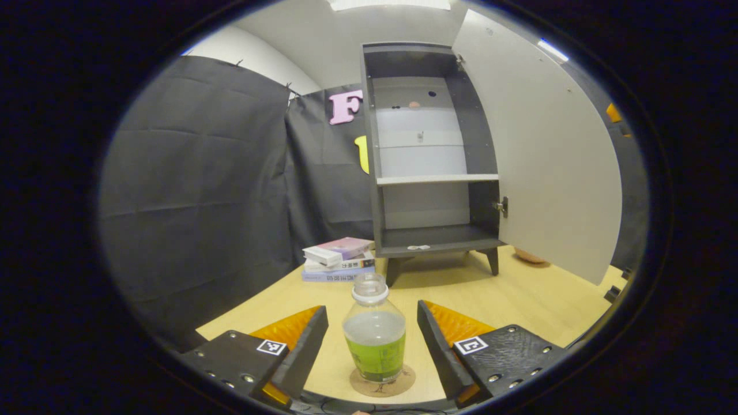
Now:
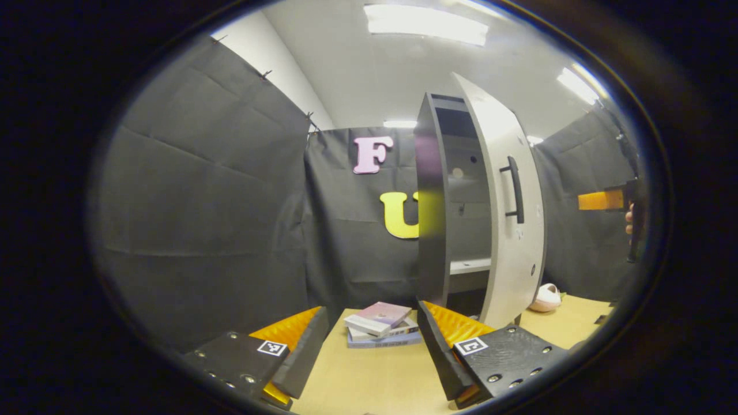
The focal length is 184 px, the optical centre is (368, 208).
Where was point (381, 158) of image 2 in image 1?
[355, 108]
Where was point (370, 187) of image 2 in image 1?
[346, 134]
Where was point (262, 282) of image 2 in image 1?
[247, 226]
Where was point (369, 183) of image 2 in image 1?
[345, 130]
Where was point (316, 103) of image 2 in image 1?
[297, 73]
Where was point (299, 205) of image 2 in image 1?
[281, 158]
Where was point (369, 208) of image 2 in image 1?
[345, 152]
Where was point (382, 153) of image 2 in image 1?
[355, 104]
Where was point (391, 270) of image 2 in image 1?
[368, 210]
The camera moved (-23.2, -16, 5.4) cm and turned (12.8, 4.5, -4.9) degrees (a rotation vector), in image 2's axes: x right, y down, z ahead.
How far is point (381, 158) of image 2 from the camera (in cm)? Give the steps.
In image 1: (355, 108)
Lens distortion: too large to triangulate
Estimated depth ≈ 128.2 cm
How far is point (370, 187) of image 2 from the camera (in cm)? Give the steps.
In image 1: (346, 134)
Lens distortion: too large to triangulate
Estimated depth ≈ 120.9 cm
